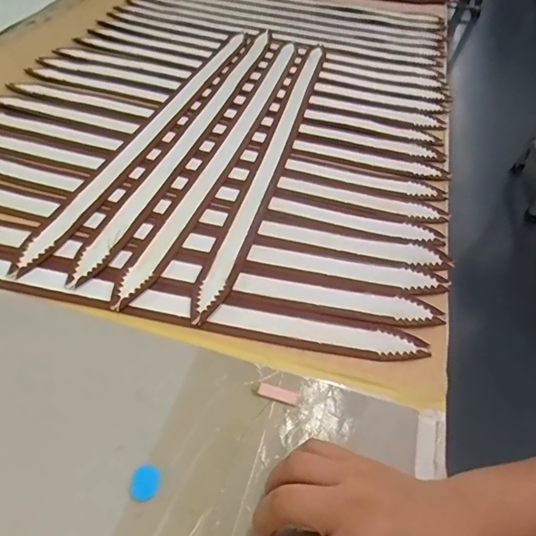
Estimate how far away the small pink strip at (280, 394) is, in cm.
34.8
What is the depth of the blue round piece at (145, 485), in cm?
30.1
